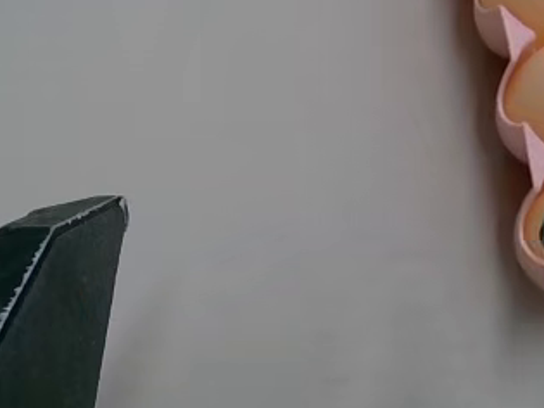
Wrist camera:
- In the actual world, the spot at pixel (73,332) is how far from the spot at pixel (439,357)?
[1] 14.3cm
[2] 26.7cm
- [1]
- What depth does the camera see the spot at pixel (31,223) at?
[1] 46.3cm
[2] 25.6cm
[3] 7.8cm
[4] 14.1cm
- [3]
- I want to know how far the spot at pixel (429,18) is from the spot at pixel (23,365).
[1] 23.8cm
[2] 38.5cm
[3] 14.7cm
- [1]
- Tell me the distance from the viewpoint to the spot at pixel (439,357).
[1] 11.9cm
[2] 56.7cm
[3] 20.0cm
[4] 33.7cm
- [3]
